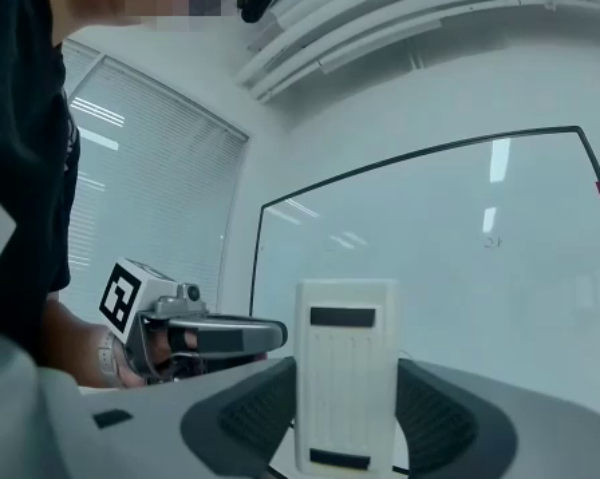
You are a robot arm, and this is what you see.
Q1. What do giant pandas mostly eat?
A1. Giant pandas mostly eat bamboo.

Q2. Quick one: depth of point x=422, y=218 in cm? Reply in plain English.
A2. Close to 46.0 cm.

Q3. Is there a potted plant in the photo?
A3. No, there isn't one.

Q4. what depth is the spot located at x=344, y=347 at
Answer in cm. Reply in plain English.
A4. Around 9.0 cm.

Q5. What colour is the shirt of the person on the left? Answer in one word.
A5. Black

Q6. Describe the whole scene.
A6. A gripper with dark ridged fingers holds a white rectangular object with two black strips, in front of a large whiteboard. On the left, a person in dark clothing has a second gripper-like device with a black-and-white marker cube on it. Behind them are a window with blinds and white pipes or ducts near the ceiling.

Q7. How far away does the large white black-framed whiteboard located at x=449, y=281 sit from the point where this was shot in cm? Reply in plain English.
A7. 37.5 cm or so.

